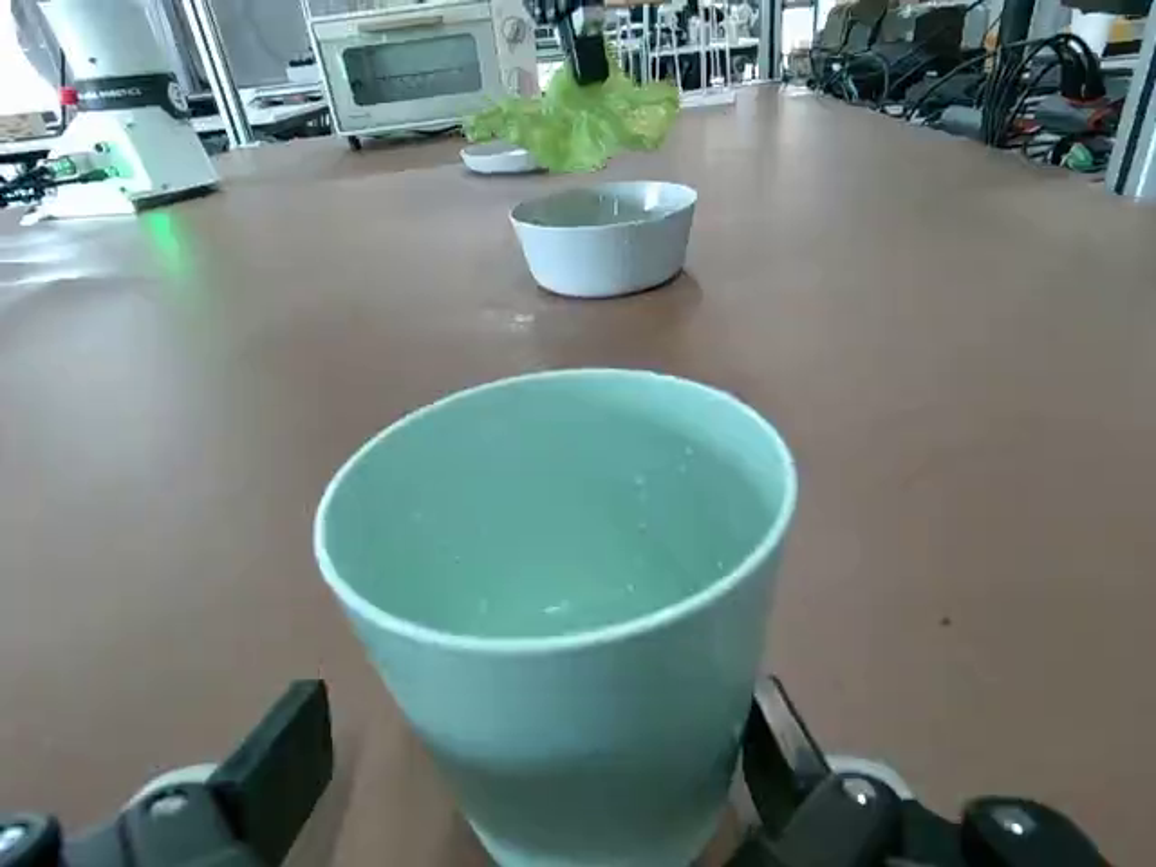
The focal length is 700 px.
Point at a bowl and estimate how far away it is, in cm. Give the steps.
Location: (604, 239)
Endpoints: (524, 253), (690, 226)
Size in the image = sqrt((690 - 524)^2 + (253 - 226)^2) = 168 px
True size: about 10.1 cm
Distance = focal length * true size / size in the image = 700 * 10.1 / 168 = 42.1 cm
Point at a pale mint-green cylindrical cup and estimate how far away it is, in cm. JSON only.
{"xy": [548, 551], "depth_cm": 15.6}
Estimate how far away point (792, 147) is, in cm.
80.2
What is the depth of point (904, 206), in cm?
53.5
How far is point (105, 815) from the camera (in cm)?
15.9
